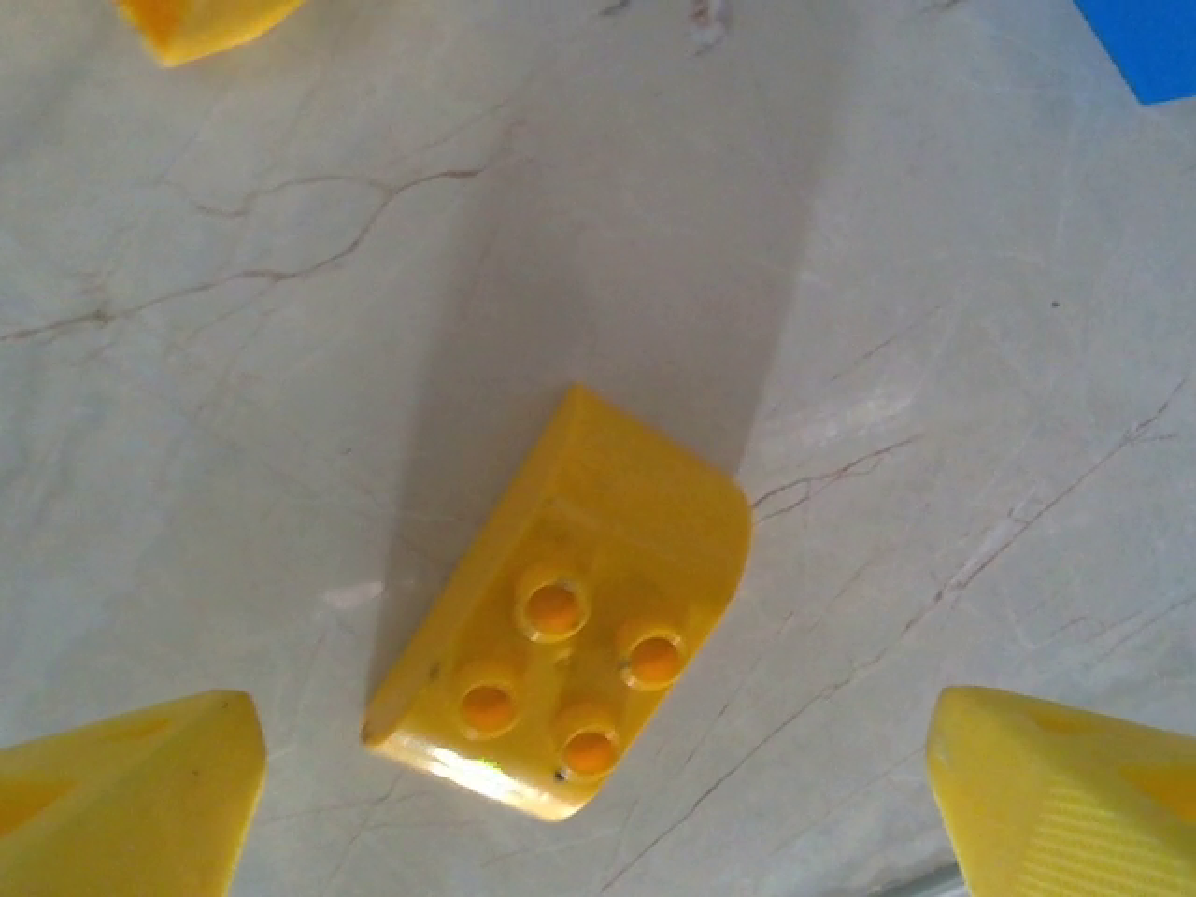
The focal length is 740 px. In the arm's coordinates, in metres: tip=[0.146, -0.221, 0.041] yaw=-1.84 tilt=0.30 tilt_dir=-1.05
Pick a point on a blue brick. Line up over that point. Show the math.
Blue brick: at (1148, 36)
Going straight down, the gripper lands at: (583, 700)
Error right in the image ~ 0.085 m
Error up in the image ~ 0.088 m
Image right, in the arm's axes = (cos(yaw), sin(yaw)) = (cos(-1.84), sin(-1.84)) = (-0.266, -0.964)
Image up, in the arm's axes = (-sin(yaw), cos(yaw)) = (0.964, -0.266)
Move = error right * image right + error up * image up = 0.085 * (-0.266, -0.964) + 0.088 * (0.964, -0.266) = (0.062, -0.105) m
Target = tip + move = (0.146, -0.221) + (0.062, -0.105) = (0.208, -0.326) m
Length of the move = sqrt(0.062**2 + (-0.105)**2) = 0.122 m
Already lined up (within 0.02 m)? 0.122 >= 0.02, so no
